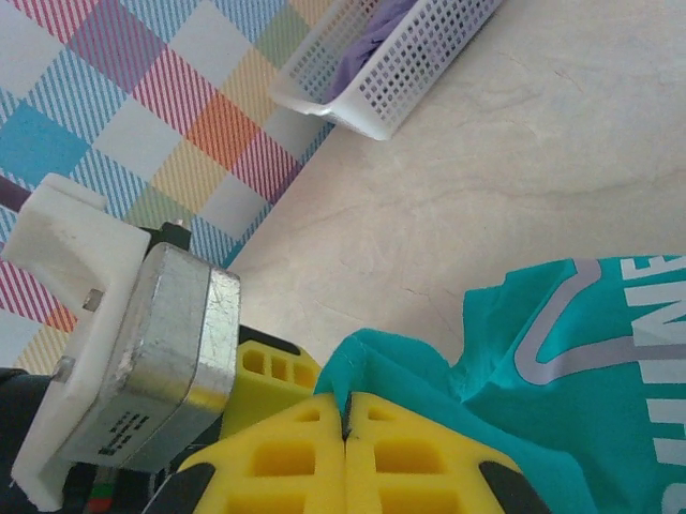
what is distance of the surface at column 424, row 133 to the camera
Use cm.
Close to 50.8 centimeters.

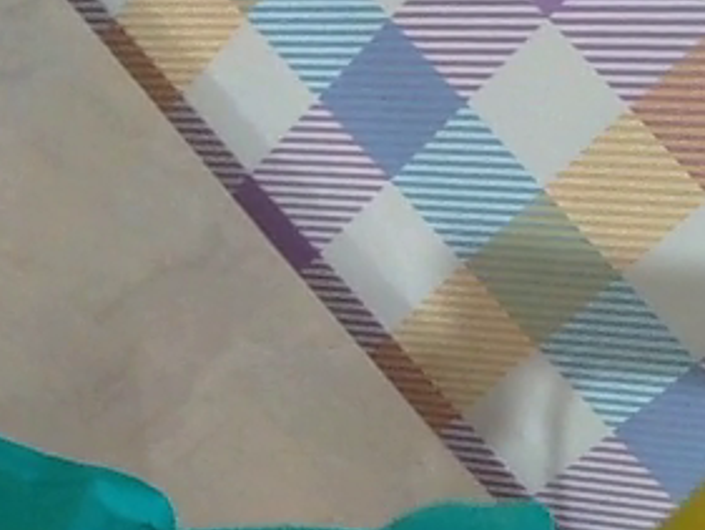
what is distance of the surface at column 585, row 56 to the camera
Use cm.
Close to 70.6 centimeters.

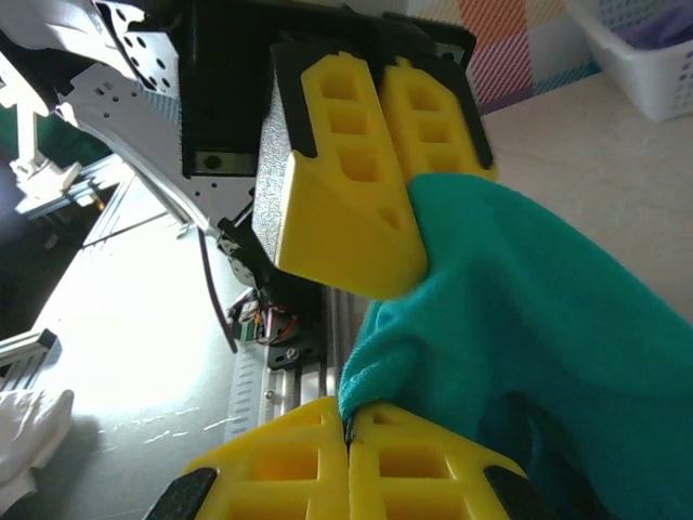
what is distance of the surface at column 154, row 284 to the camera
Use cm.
Close to 70.1 centimeters.

